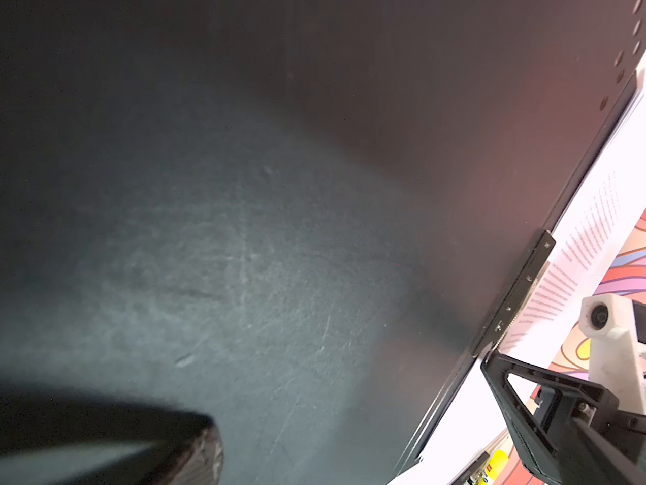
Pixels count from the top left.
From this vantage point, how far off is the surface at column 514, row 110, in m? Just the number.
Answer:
0.108
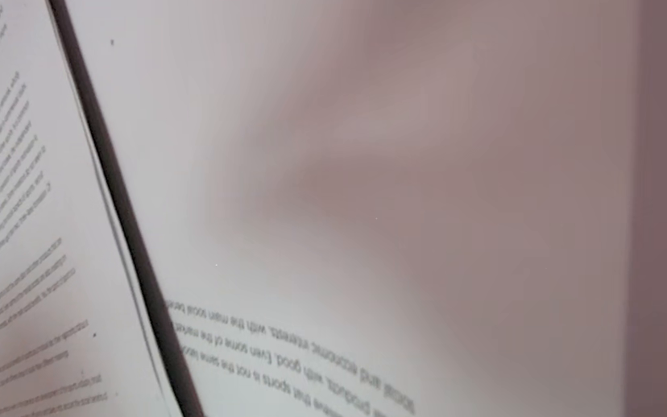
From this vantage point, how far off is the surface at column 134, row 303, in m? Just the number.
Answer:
0.171
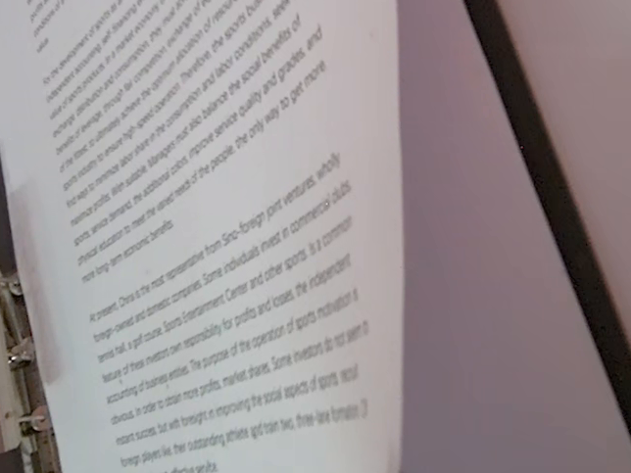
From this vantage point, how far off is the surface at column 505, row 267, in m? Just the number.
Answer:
0.126
